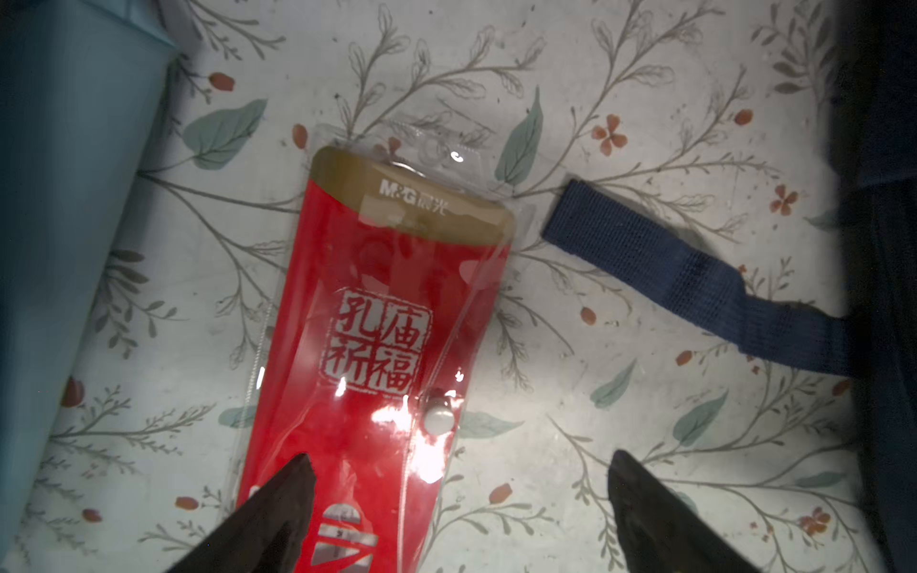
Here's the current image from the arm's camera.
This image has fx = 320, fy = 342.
Printed on a clear overhead transparency and flipped over, which side of the navy strap @ column 645, row 258 would the red packet @ column 378, row 307 show up on, left or right? -> Right
If I poke the left side of the red packet @ column 378, row 307, as seen in the image, does it move closer to the navy strap @ column 645, row 258? -> Yes
